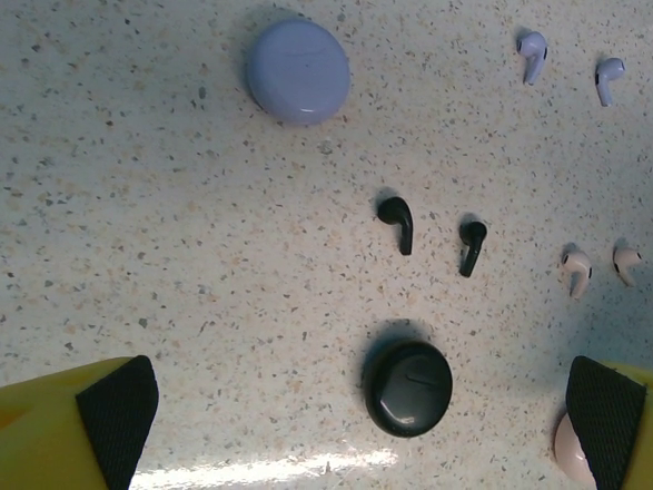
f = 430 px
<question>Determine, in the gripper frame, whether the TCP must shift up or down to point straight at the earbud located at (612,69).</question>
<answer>up</answer>
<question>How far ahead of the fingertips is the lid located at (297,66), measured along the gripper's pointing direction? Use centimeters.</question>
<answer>14.0 centimeters</answer>
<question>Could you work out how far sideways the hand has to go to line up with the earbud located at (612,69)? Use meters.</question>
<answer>right: 0.175 meters</answer>
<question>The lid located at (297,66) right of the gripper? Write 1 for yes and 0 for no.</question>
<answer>0</answer>
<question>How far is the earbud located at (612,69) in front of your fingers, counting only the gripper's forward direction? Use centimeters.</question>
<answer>25.4 centimeters</answer>
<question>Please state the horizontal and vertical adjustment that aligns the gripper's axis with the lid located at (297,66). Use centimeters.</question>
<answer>left: 3.0 centimeters and up: 4.6 centimeters</answer>
